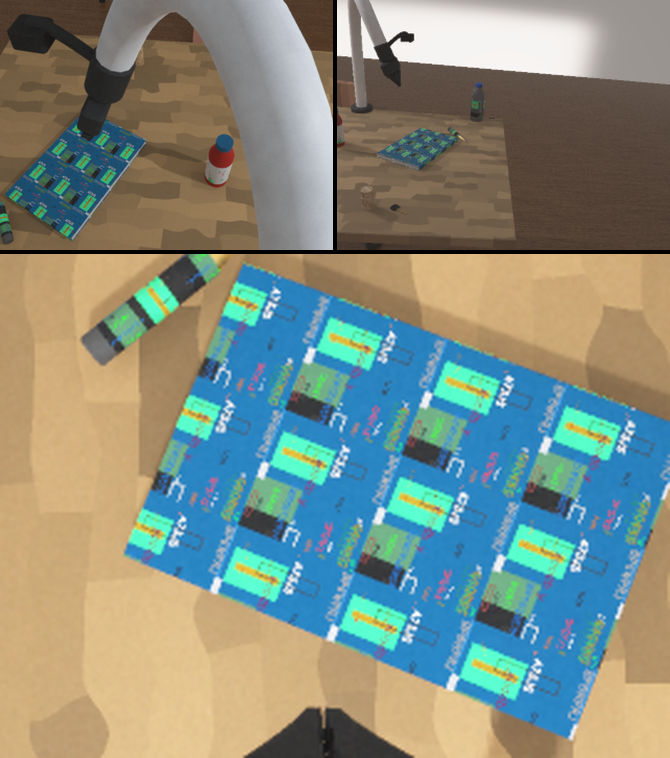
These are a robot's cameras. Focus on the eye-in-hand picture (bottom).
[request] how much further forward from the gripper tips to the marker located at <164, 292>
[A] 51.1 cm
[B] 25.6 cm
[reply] [B] 25.6 cm
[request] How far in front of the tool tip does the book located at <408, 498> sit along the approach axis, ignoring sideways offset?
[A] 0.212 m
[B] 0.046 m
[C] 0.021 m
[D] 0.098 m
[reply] [A] 0.212 m
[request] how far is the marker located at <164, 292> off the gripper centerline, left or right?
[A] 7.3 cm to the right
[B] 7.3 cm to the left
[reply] [B] 7.3 cm to the left
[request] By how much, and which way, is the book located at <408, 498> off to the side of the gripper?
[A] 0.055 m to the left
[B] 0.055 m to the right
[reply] [B] 0.055 m to the right
